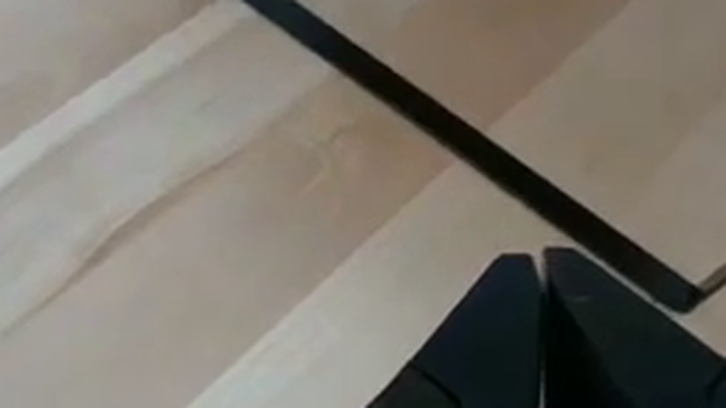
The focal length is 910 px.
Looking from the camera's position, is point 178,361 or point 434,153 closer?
point 178,361

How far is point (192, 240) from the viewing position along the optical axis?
0.865ft

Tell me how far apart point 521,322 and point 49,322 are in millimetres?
193

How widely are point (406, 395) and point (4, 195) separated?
8.63 inches

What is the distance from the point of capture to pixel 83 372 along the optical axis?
0.809ft

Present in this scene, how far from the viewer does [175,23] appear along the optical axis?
29.0cm

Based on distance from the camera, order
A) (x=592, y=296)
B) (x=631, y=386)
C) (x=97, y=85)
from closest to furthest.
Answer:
(x=631, y=386) < (x=592, y=296) < (x=97, y=85)

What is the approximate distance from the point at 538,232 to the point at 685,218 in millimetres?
49

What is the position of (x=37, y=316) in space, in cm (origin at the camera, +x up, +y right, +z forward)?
(-2.9, -8.6, 25.1)

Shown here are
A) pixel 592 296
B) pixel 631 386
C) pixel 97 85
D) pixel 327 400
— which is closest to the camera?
pixel 631 386

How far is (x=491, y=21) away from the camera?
302 mm

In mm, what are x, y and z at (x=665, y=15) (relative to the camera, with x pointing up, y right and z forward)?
(66, 107, 310)

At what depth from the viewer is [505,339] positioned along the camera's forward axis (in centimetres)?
8.1

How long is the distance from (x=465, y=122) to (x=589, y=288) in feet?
0.643

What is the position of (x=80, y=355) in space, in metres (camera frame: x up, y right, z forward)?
(-0.039, -0.074, 0.248)

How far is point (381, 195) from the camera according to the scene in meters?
0.274

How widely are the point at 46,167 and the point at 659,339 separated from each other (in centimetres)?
22.2

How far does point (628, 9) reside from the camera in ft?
1.014

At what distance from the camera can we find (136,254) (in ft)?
0.855

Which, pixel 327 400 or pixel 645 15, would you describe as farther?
pixel 645 15

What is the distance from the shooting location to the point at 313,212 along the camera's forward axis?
270mm

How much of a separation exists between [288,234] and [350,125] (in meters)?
0.040
